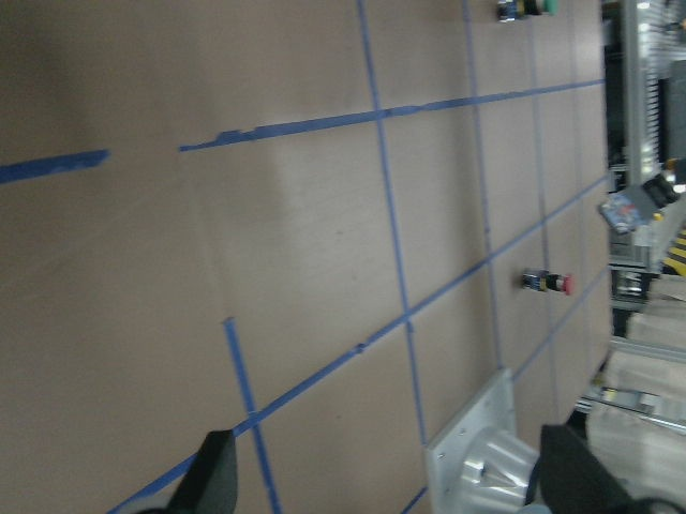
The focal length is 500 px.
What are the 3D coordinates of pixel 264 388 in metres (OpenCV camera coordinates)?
(-0.073, 0.116, 0.447)

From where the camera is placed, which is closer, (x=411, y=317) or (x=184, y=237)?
(x=184, y=237)

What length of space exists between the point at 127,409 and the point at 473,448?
0.55m

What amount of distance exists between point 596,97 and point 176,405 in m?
1.16

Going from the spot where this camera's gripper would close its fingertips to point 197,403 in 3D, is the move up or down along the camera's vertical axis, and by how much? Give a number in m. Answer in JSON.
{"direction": "down", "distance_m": 0.058}

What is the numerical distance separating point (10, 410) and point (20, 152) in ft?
0.51

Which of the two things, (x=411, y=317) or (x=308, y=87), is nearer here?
(x=308, y=87)

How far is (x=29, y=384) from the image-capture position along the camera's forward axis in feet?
1.00

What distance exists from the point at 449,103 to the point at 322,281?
32.3cm

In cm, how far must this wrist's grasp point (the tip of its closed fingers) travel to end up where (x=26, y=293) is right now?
25.1

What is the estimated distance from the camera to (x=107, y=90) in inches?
12.89

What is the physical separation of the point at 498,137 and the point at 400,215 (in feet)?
0.96

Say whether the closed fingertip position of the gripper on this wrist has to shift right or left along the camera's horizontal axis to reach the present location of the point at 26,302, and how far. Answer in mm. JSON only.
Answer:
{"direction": "left", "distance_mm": 206}

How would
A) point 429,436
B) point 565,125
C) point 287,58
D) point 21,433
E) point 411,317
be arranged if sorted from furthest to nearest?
point 565,125
point 429,436
point 411,317
point 287,58
point 21,433

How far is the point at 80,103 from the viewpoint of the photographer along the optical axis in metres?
0.32

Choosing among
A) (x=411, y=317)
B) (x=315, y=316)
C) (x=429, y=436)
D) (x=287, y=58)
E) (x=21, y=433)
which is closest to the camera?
(x=21, y=433)

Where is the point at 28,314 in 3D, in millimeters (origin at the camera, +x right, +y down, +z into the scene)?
(-193, 34, 301)

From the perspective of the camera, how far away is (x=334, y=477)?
535 mm

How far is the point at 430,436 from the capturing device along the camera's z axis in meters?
0.68

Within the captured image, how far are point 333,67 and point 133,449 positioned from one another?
1.242ft

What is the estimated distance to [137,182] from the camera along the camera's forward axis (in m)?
0.35

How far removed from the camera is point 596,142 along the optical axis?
1.18 m

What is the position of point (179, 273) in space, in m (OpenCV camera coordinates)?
(-0.126, 0.011, 0.376)

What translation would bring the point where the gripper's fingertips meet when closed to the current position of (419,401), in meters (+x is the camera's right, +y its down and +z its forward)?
(0.084, 0.129, 0.493)

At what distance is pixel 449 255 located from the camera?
2.247 ft

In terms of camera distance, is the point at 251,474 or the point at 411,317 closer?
the point at 251,474

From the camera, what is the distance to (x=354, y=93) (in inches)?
20.23
